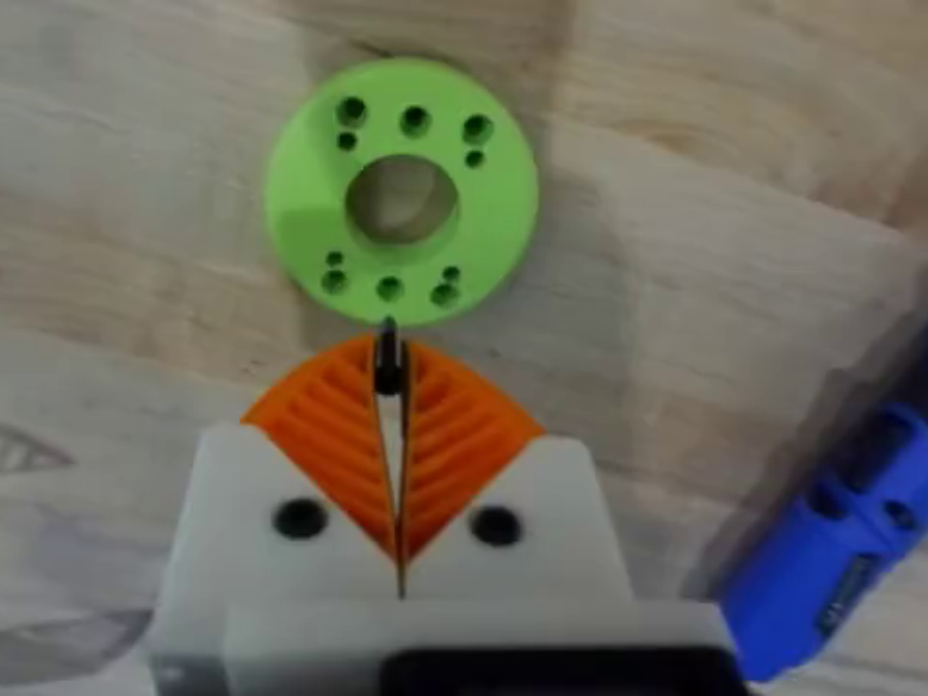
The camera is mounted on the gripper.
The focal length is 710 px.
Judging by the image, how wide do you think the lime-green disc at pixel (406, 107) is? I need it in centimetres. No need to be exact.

About 9 centimetres.

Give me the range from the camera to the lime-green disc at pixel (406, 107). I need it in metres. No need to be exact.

About 0.21 metres.

